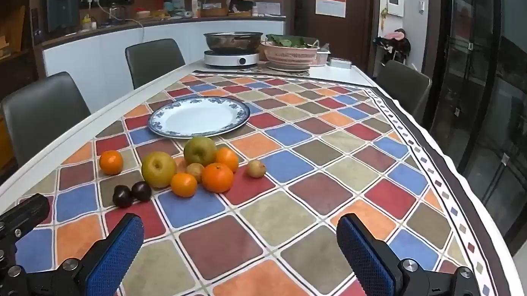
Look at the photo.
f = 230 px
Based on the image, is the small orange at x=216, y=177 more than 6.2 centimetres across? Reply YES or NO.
NO.

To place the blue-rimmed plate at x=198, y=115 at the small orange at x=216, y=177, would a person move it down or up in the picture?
Down.

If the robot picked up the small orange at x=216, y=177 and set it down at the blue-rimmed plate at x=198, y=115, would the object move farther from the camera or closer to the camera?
Farther.

